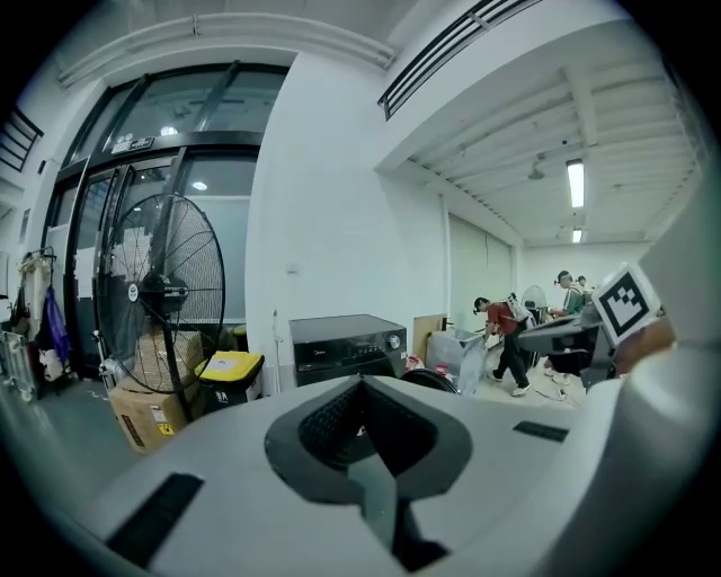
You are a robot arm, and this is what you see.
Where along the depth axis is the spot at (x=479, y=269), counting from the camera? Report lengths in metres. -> 3.178 m
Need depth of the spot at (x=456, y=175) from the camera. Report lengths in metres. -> 2.019 m
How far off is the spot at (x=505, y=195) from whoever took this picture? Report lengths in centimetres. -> 224.6 cm
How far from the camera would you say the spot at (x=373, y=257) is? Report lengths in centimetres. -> 174.7 cm
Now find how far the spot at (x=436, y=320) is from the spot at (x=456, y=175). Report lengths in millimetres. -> 2161 mm
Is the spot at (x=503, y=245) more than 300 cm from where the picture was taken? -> yes
